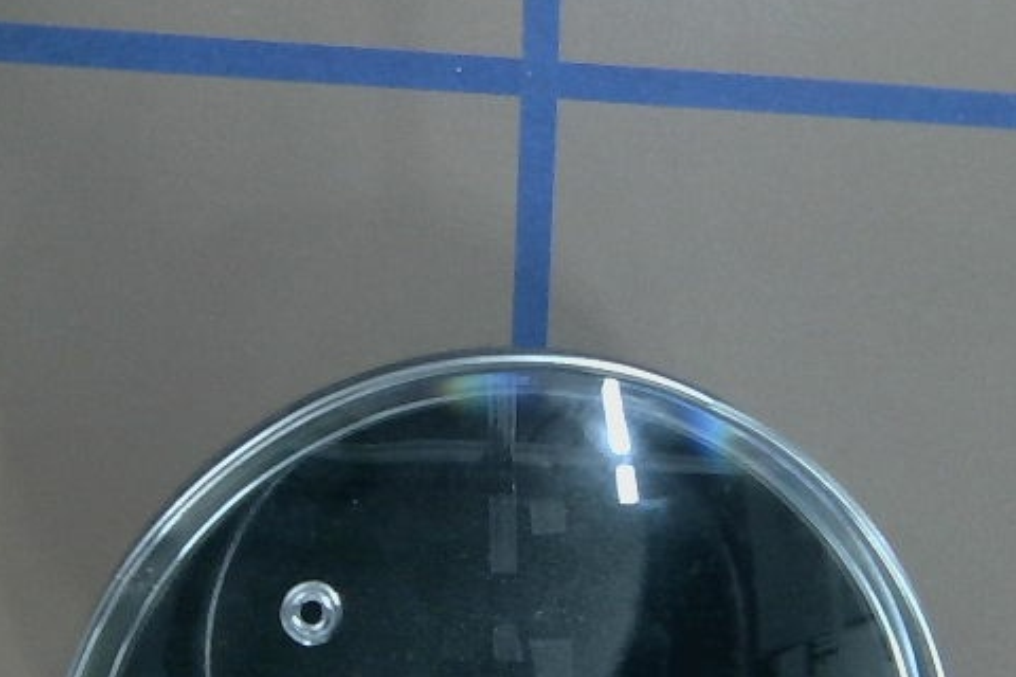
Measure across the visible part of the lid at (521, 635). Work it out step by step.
Real size ≈ 17.9 cm
Edge pixels: (87, 635), (928, 635)
Size in pixels = 928 - 87 = 841 px
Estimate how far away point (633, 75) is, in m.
0.27
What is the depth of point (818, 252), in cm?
27.8
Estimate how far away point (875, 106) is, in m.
0.28
